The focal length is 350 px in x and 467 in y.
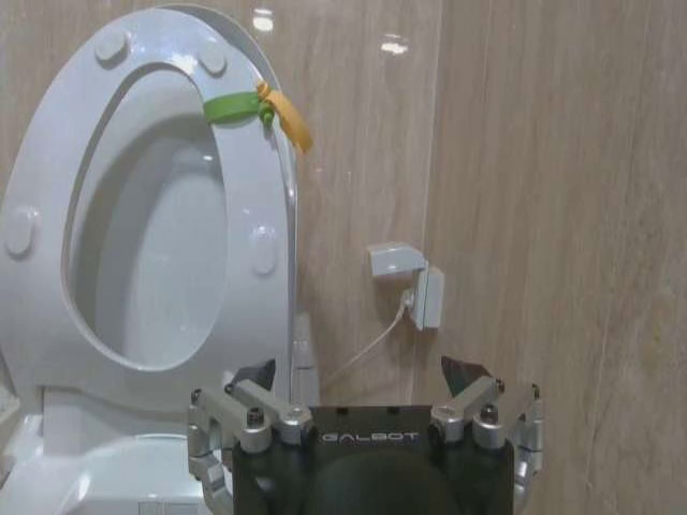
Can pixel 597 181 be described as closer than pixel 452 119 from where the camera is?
Yes

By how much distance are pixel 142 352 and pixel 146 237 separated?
0.13 metres

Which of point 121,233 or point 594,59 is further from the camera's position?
point 121,233

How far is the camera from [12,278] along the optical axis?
42.3 centimetres

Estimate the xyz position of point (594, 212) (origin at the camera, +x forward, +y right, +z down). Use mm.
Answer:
(360, 259, -39)

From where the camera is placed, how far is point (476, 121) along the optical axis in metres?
0.62

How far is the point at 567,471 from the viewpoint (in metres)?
0.38

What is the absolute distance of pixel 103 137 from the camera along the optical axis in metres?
0.46

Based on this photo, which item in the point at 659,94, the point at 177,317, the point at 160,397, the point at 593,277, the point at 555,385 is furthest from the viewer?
the point at 177,317

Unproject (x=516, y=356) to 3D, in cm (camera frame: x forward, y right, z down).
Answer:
(47.4, 23.4, 9.6)

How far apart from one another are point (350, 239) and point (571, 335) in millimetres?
536

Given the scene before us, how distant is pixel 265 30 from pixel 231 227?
496mm

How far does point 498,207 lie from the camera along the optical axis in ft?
1.76

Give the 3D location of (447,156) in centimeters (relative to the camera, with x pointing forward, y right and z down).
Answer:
(74.4, 21.6, -17.2)

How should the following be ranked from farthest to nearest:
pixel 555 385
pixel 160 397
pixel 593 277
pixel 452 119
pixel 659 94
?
pixel 452 119 → pixel 160 397 → pixel 555 385 → pixel 593 277 → pixel 659 94

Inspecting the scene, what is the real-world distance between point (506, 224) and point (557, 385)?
0.627 feet

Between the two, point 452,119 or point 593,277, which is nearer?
point 593,277

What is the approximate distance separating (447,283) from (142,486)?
57.9 centimetres

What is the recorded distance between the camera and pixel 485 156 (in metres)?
0.59

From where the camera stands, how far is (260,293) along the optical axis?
0.44m

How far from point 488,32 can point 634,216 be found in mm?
385

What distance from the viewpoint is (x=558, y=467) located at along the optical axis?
1.274ft

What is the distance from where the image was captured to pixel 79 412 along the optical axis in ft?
1.61
